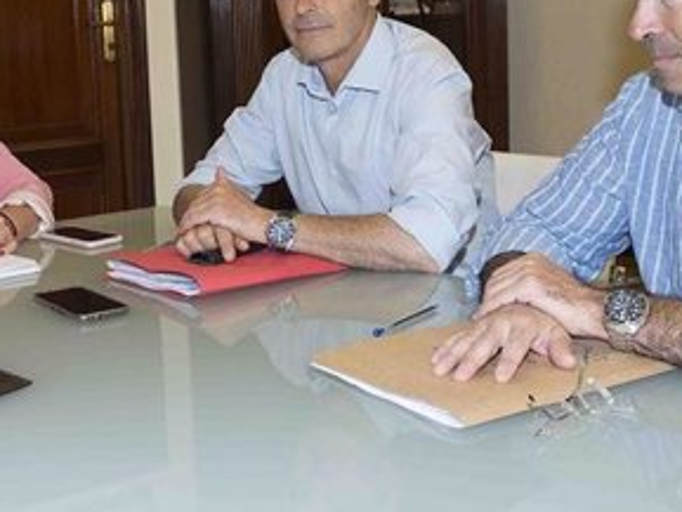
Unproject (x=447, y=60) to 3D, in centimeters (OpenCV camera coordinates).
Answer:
(20, -37, 215)

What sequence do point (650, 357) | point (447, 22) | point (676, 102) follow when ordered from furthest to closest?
point (447, 22)
point (676, 102)
point (650, 357)

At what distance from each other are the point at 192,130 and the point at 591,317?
9.06 feet

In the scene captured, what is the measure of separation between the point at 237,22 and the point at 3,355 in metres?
2.48

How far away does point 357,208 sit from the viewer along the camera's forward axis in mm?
2298

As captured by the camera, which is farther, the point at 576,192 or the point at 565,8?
the point at 565,8

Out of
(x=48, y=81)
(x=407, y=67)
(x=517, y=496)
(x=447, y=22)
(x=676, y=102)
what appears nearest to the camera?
(x=517, y=496)

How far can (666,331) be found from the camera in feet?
3.93

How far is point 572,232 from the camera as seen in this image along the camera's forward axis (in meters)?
1.67

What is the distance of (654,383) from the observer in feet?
3.81

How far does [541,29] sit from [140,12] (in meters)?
1.62

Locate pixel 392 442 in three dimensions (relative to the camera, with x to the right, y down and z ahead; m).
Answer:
(0.04, 0.16, 1.01)

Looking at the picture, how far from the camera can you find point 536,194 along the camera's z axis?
66.9 inches

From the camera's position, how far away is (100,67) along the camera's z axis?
3.70m

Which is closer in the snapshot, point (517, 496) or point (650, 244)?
point (517, 496)

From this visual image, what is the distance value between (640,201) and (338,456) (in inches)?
31.5

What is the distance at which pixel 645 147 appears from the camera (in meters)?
1.61

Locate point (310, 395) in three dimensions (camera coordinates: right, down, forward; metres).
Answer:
(-0.03, 0.14, 1.13)

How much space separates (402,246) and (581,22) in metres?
2.88

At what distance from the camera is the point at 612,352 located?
1.23 m

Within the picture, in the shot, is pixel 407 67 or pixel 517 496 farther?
pixel 407 67

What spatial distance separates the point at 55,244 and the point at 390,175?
0.64m

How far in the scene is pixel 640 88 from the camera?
1.65m
